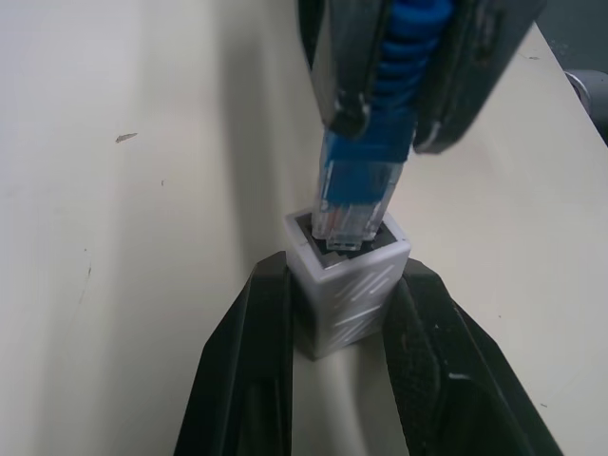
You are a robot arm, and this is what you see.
Q: which one closer to camera, the point at (346, 202) or the point at (210, 119)?
A: It looks like the point at (346, 202) is nearer.
Q: How much distance separates the camera from the white coupler located at (350, 284)?
A: Its depth is about 7.0 centimeters.
Q: What's the camera depth reading for the point at (118, 148)?
A: 11.9 centimeters or so.
Q: So how far is the point at (118, 148) from the white coupler located at (350, 284)?
A: Around 9.1 centimeters.
Q: Is the point at (49, 190) nearer to the camera than the point at (112, 429), or the other way round?
A: The point at (112, 429) is the nearer one.
Q: Is the point at (66, 263) nearer the camera than the point at (302, 143), or is it the reverse?
A: I'd say the point at (66, 263).
Q: What's the 3D distance the point at (49, 190) to the point at (302, 143)?
A: Estimated: 7.8 centimeters.
